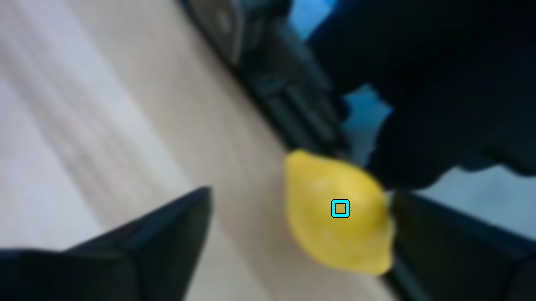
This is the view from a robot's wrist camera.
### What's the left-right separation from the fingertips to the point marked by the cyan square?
17 millimetres to the right

